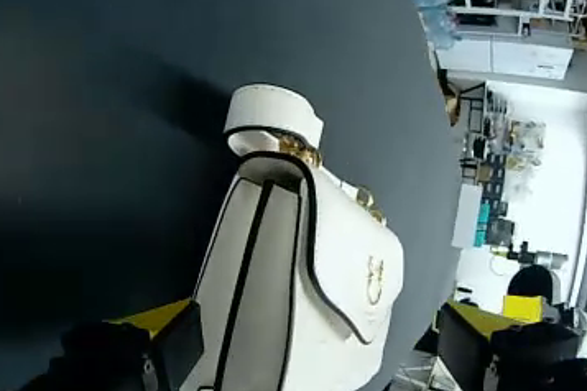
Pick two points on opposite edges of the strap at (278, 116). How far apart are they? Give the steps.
Actual span ≈ 3.8 cm
Edges: (226, 121), (315, 113)
Apparent span = √((315 - 226)² + (121 - 113)²) = 89 px
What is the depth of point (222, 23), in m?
0.153
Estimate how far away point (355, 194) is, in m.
0.316
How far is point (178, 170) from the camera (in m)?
0.145
